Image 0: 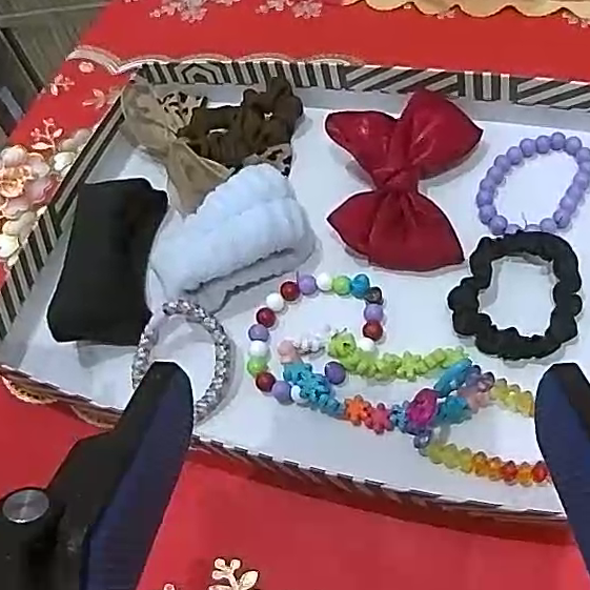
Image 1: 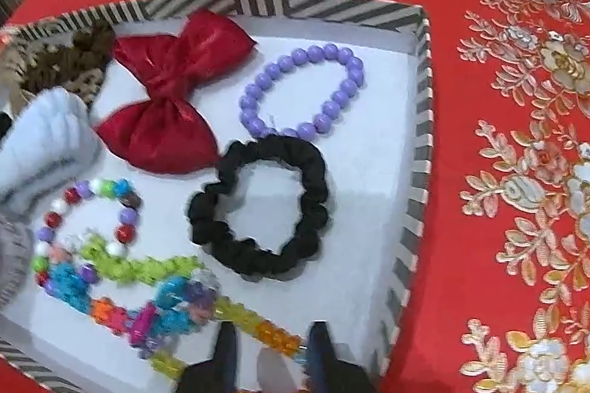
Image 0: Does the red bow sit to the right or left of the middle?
Right.
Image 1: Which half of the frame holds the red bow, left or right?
Left.
